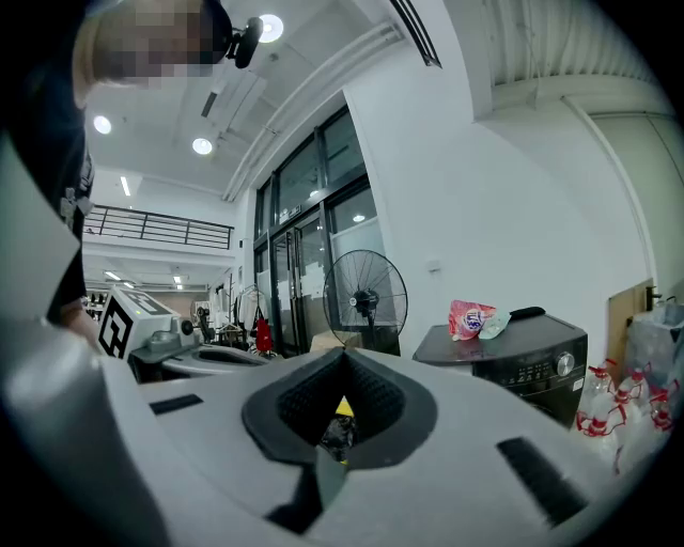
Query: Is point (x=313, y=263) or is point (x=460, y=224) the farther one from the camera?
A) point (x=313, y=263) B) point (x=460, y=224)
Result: A) point (x=313, y=263)
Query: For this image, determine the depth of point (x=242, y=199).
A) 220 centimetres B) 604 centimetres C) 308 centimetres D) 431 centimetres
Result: D) 431 centimetres
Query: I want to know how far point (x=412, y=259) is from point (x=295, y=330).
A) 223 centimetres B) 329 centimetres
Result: A) 223 centimetres
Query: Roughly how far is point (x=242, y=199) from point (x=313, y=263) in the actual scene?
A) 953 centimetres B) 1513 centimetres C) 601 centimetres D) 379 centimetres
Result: D) 379 centimetres
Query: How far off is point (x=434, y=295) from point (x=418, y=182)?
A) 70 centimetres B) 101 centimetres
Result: B) 101 centimetres
